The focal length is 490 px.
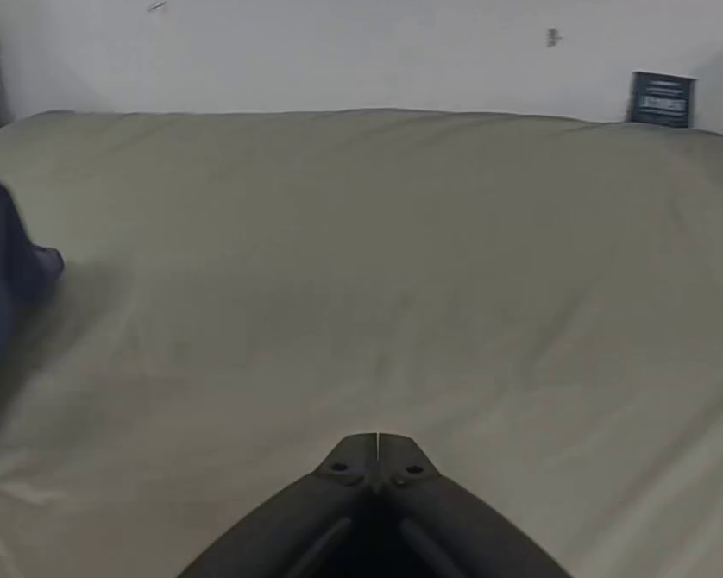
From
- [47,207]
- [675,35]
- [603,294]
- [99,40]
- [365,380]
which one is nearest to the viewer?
[365,380]

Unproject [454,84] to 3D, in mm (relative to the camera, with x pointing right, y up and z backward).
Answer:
(216, 476, -1062)

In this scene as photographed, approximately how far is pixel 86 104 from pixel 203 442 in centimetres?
126.3

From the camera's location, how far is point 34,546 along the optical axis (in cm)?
26.0

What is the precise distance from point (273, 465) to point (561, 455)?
8.11 inches

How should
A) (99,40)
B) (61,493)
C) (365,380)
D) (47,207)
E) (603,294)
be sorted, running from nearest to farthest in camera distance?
(61,493) → (365,380) → (603,294) → (47,207) → (99,40)

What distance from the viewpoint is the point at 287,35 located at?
3.423 feet

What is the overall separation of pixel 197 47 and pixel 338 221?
2.620 feet

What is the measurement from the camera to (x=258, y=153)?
2.678 ft

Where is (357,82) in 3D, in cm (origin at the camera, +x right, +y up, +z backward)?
(-1.2, 48.7, -108.9)

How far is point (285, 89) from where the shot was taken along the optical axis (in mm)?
1120

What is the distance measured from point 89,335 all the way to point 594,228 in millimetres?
594

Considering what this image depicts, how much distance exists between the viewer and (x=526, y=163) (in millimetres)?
759

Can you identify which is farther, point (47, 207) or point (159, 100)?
point (159, 100)

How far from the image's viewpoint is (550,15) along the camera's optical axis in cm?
93.6

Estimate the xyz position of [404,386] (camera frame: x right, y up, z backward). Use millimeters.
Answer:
(34, -79, -390)

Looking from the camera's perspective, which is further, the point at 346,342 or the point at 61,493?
the point at 346,342

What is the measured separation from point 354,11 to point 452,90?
0.972 ft

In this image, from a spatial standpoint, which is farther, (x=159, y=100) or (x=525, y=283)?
(x=159, y=100)

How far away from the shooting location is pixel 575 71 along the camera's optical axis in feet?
3.284

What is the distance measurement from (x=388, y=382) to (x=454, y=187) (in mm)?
379

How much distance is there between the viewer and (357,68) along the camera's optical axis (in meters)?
1.070

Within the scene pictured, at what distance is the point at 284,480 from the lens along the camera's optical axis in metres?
0.322
